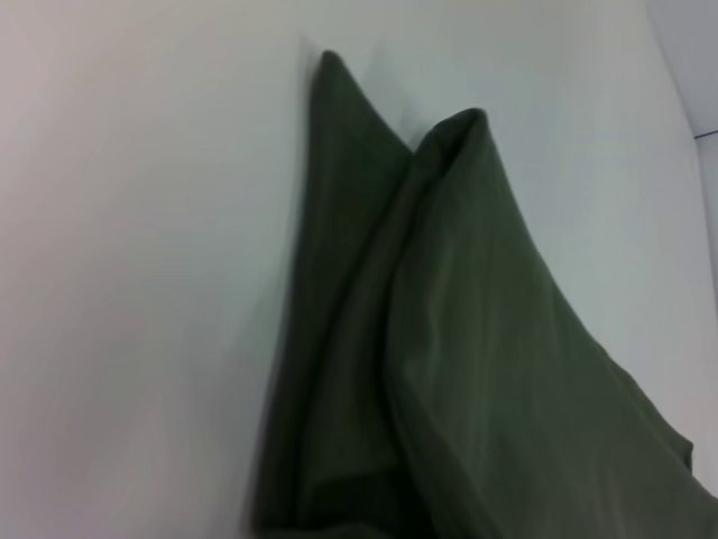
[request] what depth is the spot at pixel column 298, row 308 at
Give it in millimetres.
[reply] 217
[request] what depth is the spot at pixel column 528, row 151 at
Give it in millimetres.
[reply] 442
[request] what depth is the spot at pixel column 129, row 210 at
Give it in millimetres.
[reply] 173
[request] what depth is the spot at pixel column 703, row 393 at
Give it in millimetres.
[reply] 784
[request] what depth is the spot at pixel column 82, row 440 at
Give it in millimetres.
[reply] 150
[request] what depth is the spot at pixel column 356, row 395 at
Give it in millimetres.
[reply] 217
